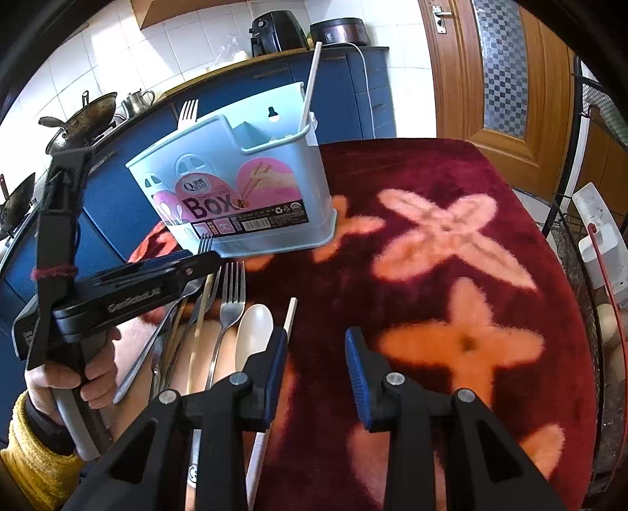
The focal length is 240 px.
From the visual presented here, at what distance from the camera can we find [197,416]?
64 mm

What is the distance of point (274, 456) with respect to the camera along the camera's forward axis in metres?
0.11

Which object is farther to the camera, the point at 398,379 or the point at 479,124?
the point at 479,124

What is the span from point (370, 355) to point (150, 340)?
0.20 m

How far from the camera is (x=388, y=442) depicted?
0.10m

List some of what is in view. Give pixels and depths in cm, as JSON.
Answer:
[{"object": "white spoon", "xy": [253, 330], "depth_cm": 15.8}, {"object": "cloth", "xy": [320, 314], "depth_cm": 16.6}]

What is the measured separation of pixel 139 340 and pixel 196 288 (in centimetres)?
8.5

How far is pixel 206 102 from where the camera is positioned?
0.55 m

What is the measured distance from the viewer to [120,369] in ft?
0.55

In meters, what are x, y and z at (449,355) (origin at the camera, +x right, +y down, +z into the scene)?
(0.079, 0.048, 0.120)

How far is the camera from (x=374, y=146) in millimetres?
354

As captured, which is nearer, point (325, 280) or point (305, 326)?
point (305, 326)

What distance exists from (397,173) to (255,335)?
0.841 feet

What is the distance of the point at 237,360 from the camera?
5.83 inches

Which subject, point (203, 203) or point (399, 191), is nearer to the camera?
point (203, 203)

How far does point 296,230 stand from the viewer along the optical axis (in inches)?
8.45

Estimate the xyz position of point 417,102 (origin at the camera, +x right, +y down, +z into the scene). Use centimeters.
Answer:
(61.9, -103.0, 108.9)

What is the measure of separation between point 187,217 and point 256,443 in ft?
0.69
